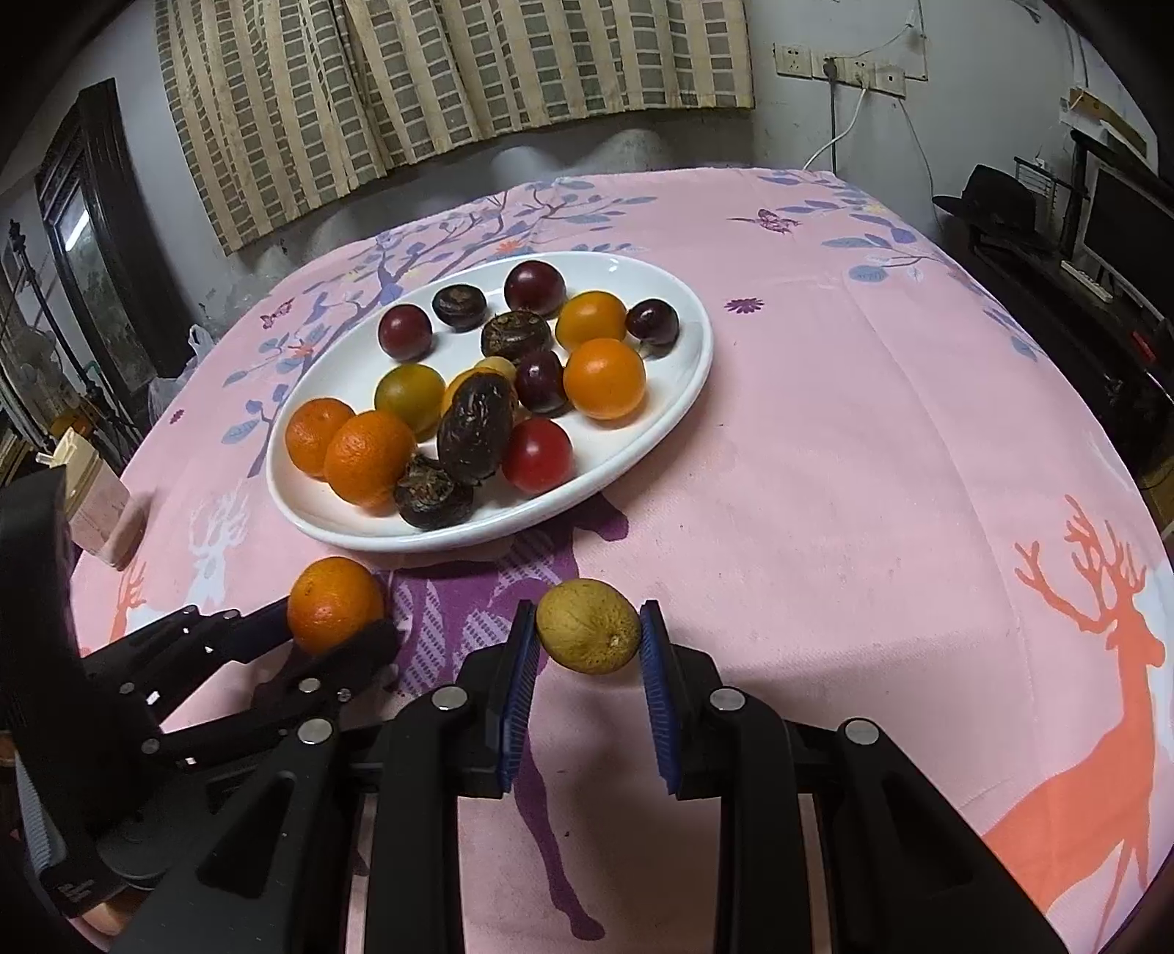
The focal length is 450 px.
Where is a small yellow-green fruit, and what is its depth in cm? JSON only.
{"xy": [588, 626], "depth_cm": 10.7}
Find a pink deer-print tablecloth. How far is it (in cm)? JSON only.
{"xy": [880, 478], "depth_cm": 16.4}
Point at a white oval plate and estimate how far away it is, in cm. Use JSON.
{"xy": [678, 407], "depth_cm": 16.8}
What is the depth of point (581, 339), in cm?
22.9
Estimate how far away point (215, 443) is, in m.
0.30
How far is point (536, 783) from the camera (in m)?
0.12
